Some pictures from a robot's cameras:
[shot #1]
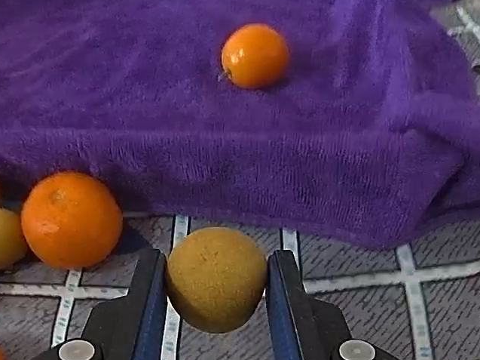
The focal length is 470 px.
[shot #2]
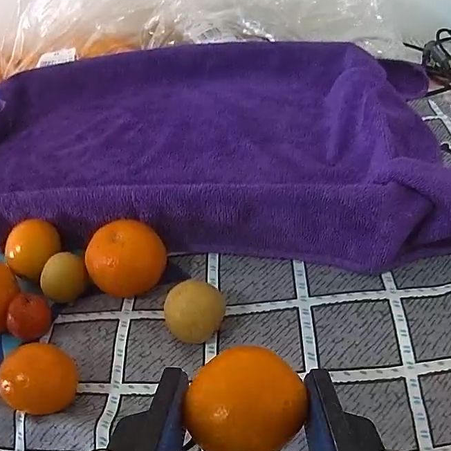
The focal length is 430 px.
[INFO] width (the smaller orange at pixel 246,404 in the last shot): 3.1cm
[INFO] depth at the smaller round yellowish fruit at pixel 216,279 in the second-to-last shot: 10.7cm
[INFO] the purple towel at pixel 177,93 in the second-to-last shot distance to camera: 23.9cm
